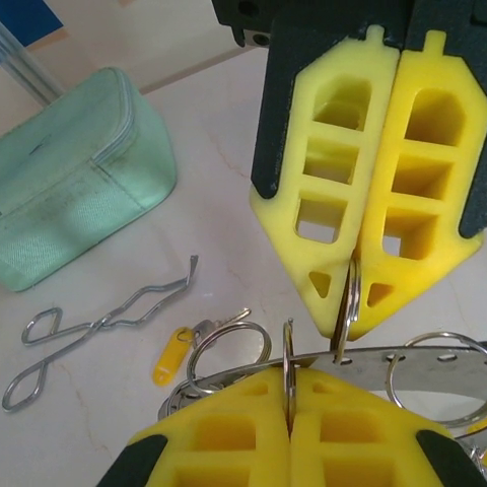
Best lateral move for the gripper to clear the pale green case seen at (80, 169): right.
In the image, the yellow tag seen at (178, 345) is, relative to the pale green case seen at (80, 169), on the right.
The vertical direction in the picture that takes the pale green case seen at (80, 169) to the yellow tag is down.
